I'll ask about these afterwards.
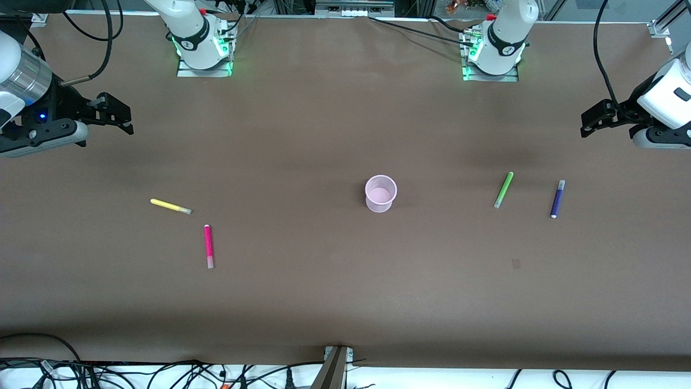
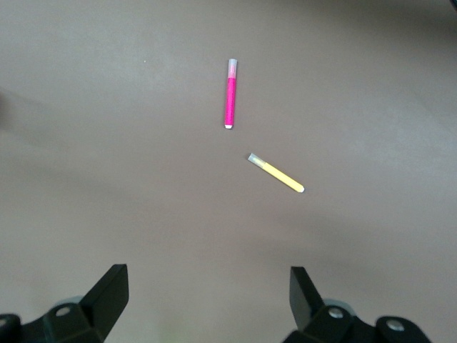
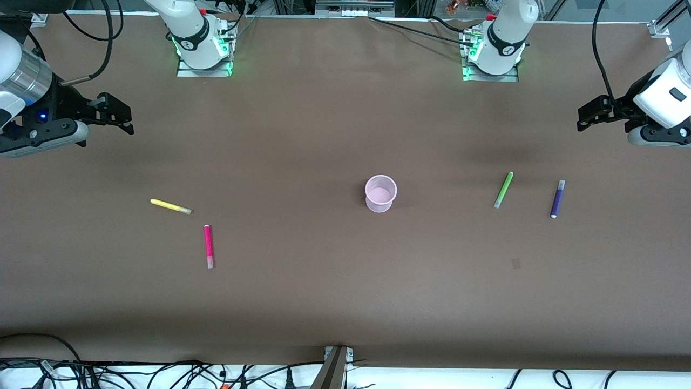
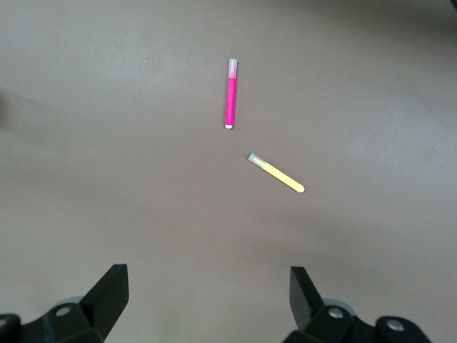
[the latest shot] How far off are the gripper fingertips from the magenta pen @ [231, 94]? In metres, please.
0.438 metres
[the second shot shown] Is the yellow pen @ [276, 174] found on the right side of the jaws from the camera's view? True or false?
True
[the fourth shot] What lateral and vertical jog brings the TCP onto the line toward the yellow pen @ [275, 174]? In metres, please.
0.109 metres right; 0.009 metres up
